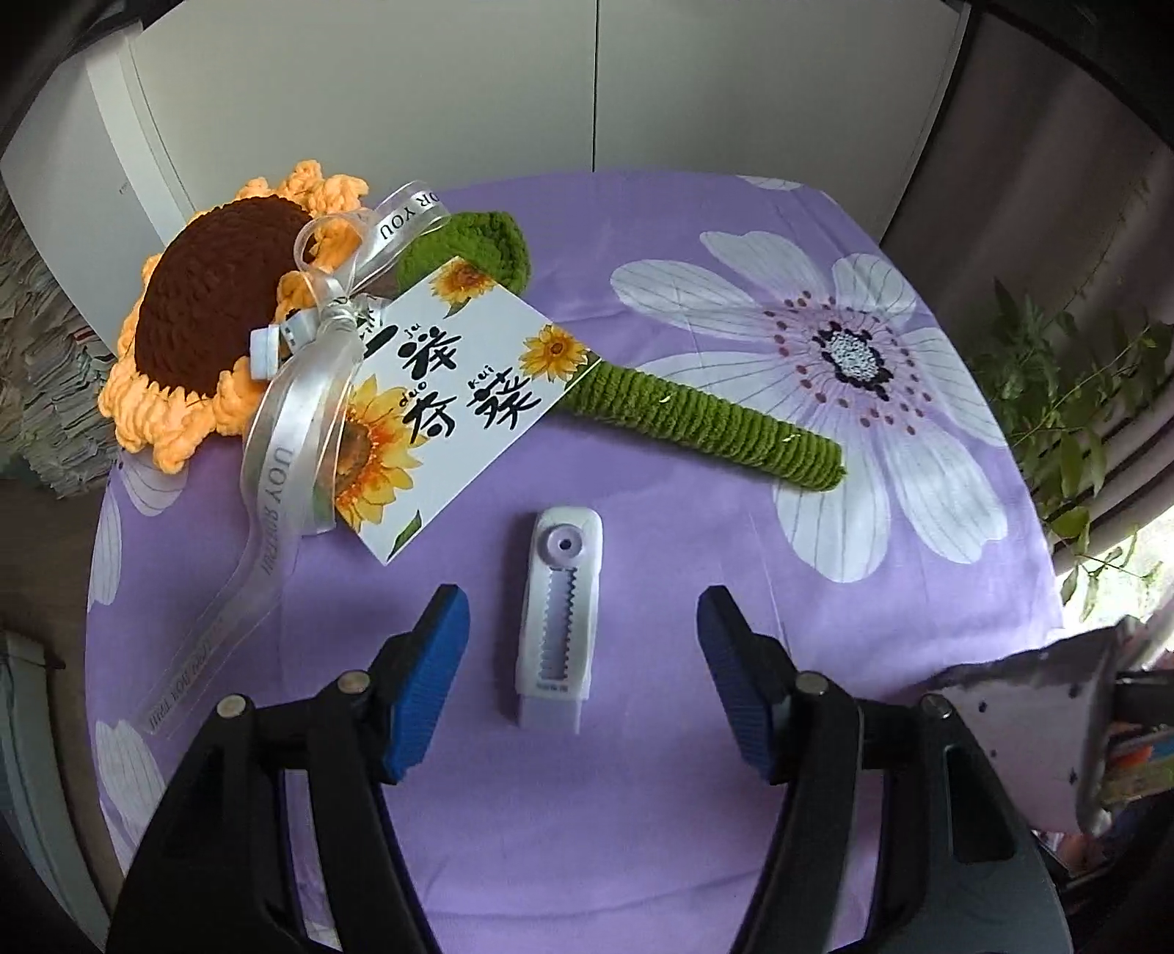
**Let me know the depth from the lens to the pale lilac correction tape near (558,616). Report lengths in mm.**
Somewhere near 143 millimetres.

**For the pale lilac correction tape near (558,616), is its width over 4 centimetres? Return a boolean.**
false

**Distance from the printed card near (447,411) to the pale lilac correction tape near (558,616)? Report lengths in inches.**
It comes to 3.3 inches.

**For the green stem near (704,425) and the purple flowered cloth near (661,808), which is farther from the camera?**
The green stem is the more distant one.

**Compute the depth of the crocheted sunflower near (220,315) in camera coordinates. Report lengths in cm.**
It's about 14.9 centimetres away.

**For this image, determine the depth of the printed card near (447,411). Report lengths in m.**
Approximately 0.159 metres.

